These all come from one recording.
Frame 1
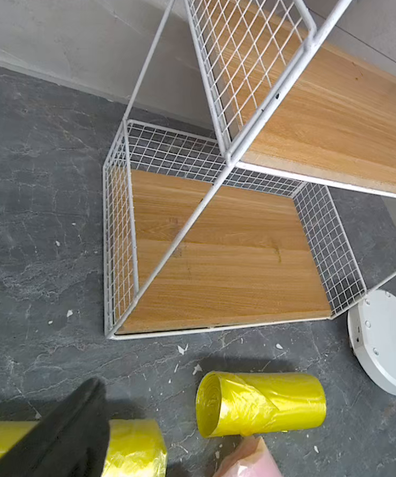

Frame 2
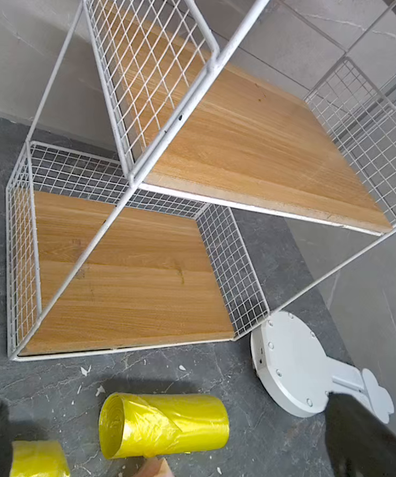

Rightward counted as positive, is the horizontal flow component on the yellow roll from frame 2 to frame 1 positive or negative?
Positive.
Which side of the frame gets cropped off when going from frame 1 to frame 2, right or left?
Left.
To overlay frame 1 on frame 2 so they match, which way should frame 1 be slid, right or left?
Left.
